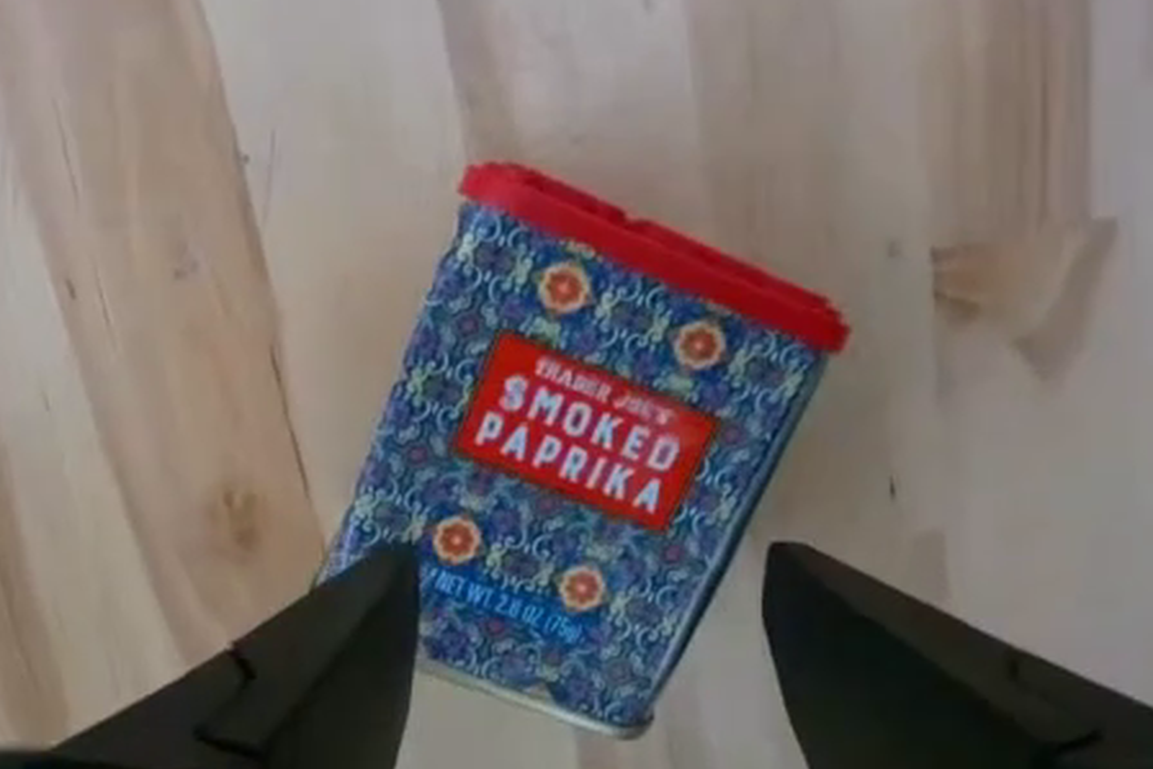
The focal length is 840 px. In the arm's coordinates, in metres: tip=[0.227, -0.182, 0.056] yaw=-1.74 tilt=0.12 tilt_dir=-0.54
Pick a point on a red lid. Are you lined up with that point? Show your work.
Red lid: pixel (500, 186)
Where the gripper would land: (579, 512)
Gap right in the image ≈ -0.012 m
Gap up in the image ≈ 0.051 m
Image right, in the arm's axes = (cos(yaw), sin(yaw)) = (cos(-1.74), sin(-1.74)) = (-0.168, -0.986)
Image up, in the arm's axes = (-sin(yaw), cos(yaw)) = (0.986, -0.168)
Move = gap right * image right + gap up * image up = -0.012 * (-0.168, -0.986) + 0.051 * (0.986, -0.168) = (0.052, 0.003) m
New position = tip + move = (0.227, -0.182) + (0.052, 0.003) = (0.279, -0.179) m
Distance to move = sqrt(0.052^2 + 0.003^2) = 0.052 m
Lined up (within 0.02 m)? 0.052 >= 0.02, so no
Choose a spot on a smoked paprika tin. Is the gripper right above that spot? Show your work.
Smoked paprika tin: pixel (613, 358)
Where the gripper would land: (579, 512)
Gap right in the image ≈ 0.005 m
Gap up in the image ≈ 0.025 m
Image right, in the arm's axes = (cos(yaw), sin(yaw)) = (cos(-1.74), sin(-1.74)) = (-0.168, -0.986)
Image up, in the arm's axes = (-sin(yaw), cos(yaw)) = (0.986, -0.168)
Move = gap right * image right + gap up * image up = 0.005 * (-0.168, -0.986) + 0.025 * (0.986, -0.168) = (0.024, -0.009) m
New position = tip + move = (0.227, -0.182) + (0.024, -0.009) = (0.251, -0.191) m
Distance to move = sqrt(0.024^2 + (-0.009)^2) = 0.026 m
Lined up (within 0.02 m)? 0.026 >= 0.02, so no
